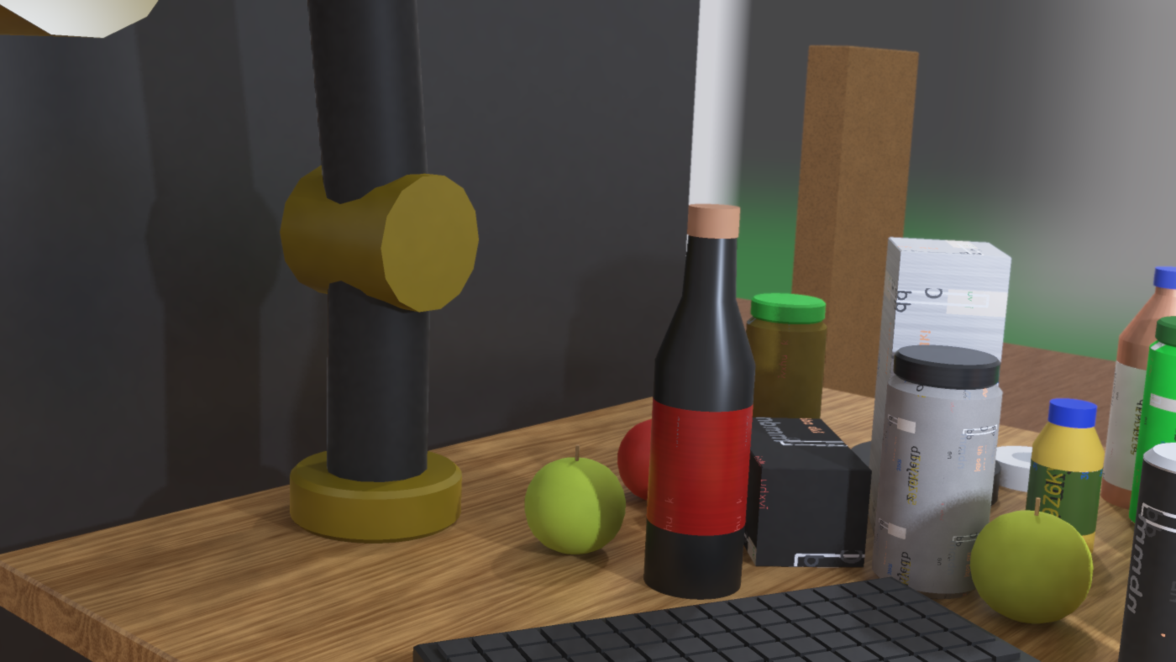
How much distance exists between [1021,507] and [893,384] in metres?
0.254

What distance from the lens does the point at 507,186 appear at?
125.3 centimetres

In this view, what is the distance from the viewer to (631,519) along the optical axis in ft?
3.070

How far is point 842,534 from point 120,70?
59.0 centimetres

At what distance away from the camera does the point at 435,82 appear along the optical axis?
1.166 metres

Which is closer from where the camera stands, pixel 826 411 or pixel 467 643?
pixel 467 643

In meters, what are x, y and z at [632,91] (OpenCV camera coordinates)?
(0.046, -0.245, 1.369)

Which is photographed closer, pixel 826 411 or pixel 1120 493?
pixel 1120 493

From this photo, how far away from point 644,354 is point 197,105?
60.8 centimetres

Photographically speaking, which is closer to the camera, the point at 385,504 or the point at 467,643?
the point at 467,643

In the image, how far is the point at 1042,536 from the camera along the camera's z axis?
760 mm

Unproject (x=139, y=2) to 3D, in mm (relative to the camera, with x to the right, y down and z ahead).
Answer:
(-161, -118, 481)

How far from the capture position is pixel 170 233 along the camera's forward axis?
0.993 metres

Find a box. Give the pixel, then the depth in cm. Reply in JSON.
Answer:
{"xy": [805, 496], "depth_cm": 84.8}

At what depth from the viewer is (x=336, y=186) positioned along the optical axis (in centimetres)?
84.8

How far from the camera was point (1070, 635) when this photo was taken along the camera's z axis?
0.767 meters

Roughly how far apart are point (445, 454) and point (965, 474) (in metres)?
0.439

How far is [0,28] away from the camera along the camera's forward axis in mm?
470

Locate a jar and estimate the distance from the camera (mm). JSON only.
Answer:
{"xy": [936, 466], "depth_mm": 793}
